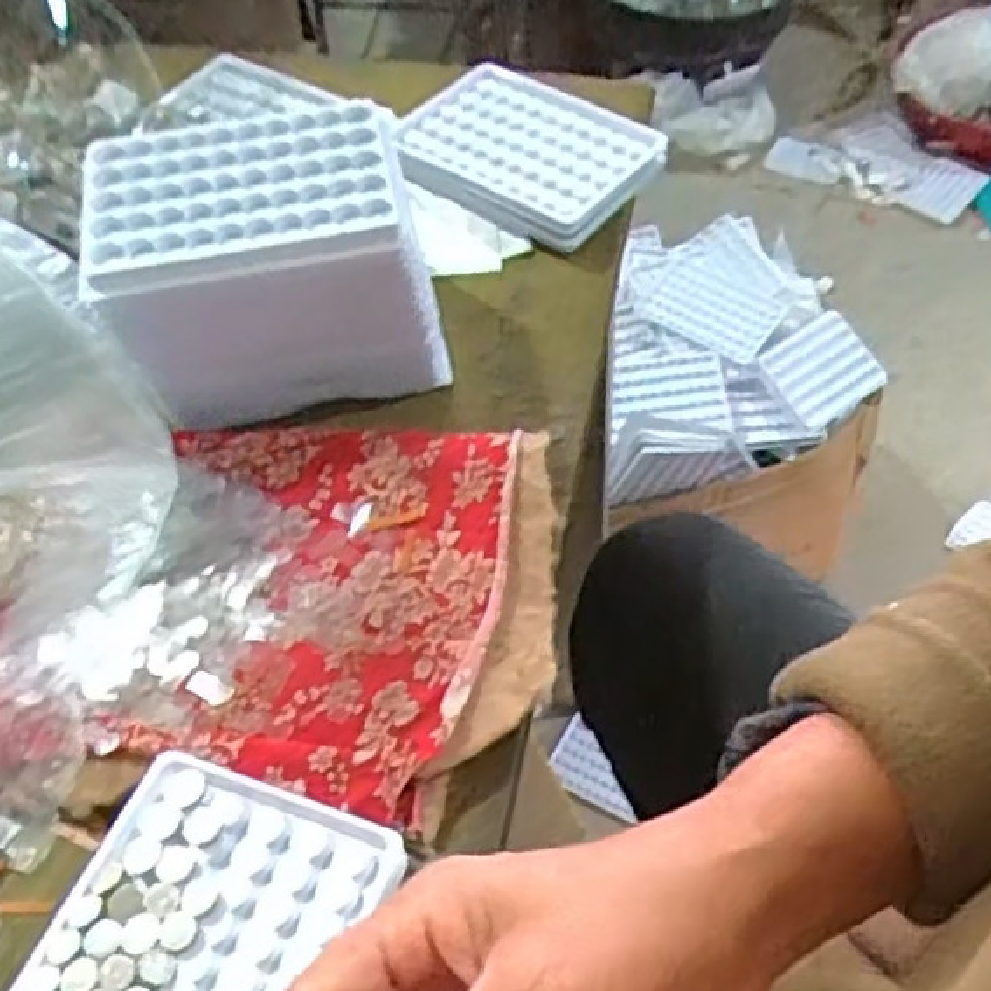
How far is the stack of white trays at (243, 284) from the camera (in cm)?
44.8
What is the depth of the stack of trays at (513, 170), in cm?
55.8
